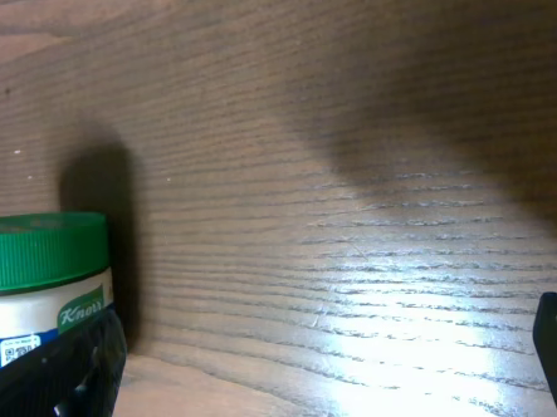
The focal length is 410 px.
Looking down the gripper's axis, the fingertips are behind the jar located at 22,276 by 6.0 centimeters.
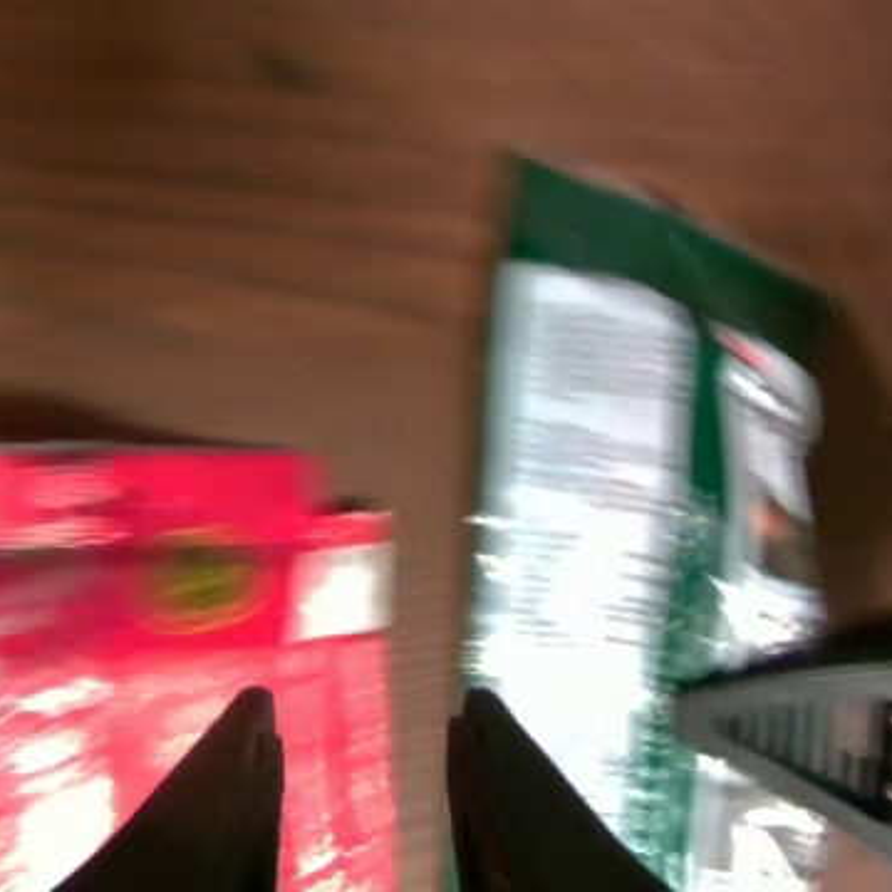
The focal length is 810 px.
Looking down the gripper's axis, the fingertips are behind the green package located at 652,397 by 18.8 centimeters.
